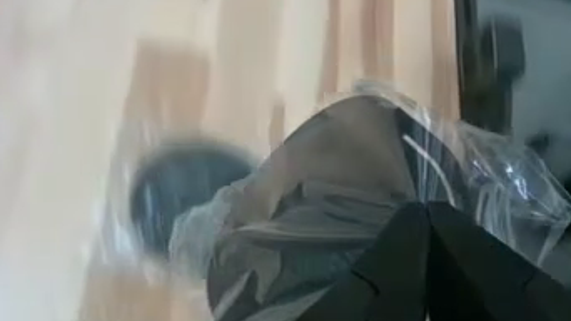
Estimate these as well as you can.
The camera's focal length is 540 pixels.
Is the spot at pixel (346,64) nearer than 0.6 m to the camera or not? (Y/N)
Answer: Y
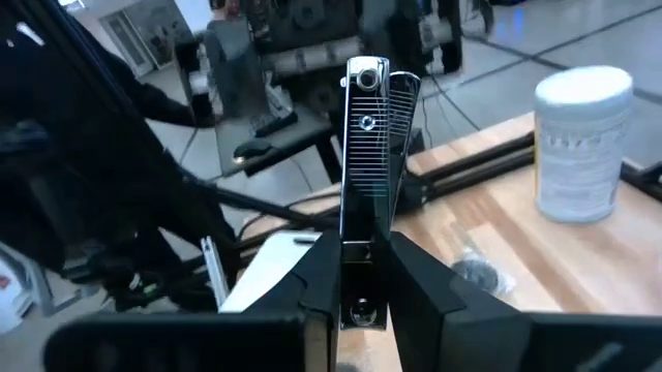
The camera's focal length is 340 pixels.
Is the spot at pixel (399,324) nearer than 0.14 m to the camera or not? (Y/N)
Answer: Y
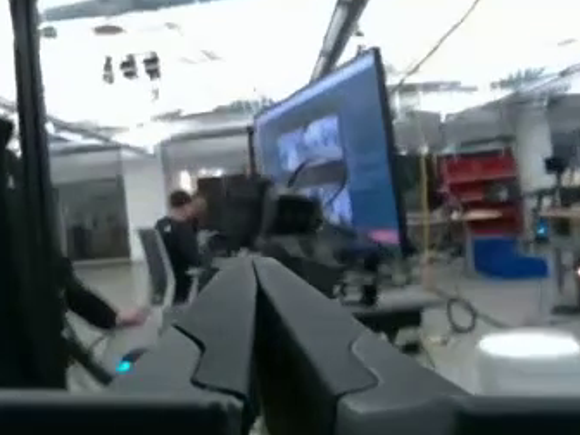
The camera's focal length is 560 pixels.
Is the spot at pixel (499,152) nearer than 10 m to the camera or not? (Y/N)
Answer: Y
